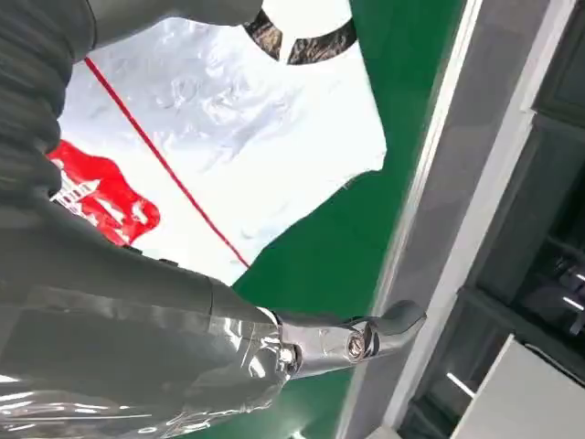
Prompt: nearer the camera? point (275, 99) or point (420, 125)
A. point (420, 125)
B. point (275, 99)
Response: B. point (275, 99)

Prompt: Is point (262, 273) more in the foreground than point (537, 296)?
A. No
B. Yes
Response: B. Yes

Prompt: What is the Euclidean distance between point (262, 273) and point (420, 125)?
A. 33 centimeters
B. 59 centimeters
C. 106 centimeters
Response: A. 33 centimeters

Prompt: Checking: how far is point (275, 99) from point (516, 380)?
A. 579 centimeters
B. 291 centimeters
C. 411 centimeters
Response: B. 291 centimeters

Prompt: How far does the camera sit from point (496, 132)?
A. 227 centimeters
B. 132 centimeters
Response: A. 227 centimeters

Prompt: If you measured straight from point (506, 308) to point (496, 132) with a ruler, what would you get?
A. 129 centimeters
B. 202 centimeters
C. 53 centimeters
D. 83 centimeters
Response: A. 129 centimeters

